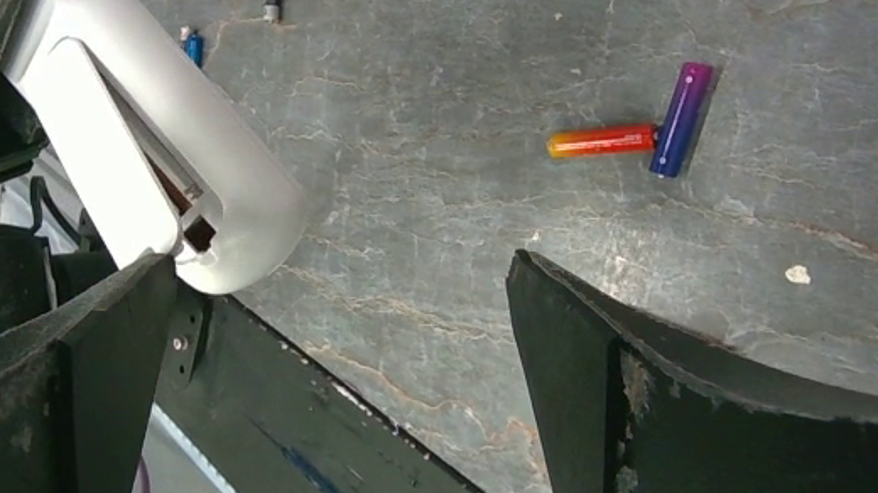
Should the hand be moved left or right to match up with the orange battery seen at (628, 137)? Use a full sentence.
From the hand's current position, the orange battery seen at (628, 137) is to the right.
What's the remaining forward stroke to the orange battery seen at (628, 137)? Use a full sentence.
In the gripper's forward direction, the gap from the tips to the orange battery seen at (628, 137) measures 94 millimeters.
